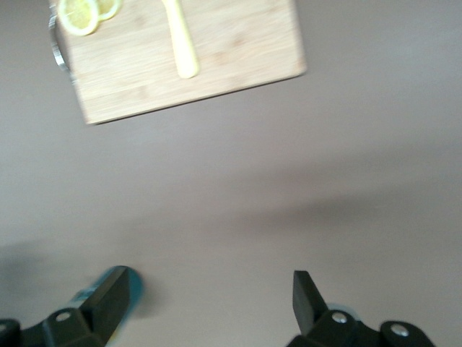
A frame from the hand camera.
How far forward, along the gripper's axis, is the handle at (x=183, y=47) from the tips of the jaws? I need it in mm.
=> Along the gripper's pointing direction, the handle at (x=183, y=47) lies ahead of the fingertips by 261 mm.
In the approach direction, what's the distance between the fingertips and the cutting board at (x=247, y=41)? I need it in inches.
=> Only counting the approach direction, the cutting board at (x=247, y=41) is forward of the fingertip plane by 10.2 in.
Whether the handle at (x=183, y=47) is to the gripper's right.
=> no
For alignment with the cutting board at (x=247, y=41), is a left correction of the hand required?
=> no
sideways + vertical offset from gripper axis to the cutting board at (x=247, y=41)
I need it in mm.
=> To line the gripper up with the cutting board at (x=247, y=41) in its own frame, it should move 35 mm to the right and 221 mm up.
